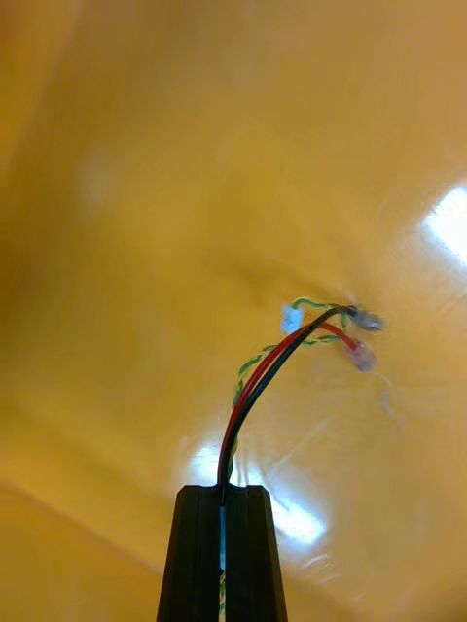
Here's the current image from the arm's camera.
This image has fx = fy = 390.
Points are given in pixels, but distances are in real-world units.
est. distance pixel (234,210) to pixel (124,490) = 13.1 centimeters
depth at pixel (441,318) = 13.4 centimeters
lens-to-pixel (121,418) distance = 15.7 centimeters
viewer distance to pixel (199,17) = 10.7 centimeters
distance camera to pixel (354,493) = 16.3 centimeters
